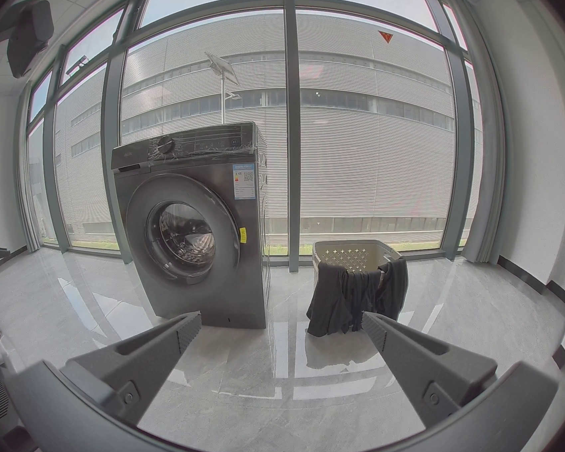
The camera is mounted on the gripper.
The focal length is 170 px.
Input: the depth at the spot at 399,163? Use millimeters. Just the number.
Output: 1109
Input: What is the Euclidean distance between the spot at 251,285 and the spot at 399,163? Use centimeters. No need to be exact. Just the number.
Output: 130
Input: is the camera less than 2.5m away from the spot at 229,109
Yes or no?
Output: yes
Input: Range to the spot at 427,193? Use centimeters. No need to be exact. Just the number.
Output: 118
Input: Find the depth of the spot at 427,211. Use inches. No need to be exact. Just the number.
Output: 48
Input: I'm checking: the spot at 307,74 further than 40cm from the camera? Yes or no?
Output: yes
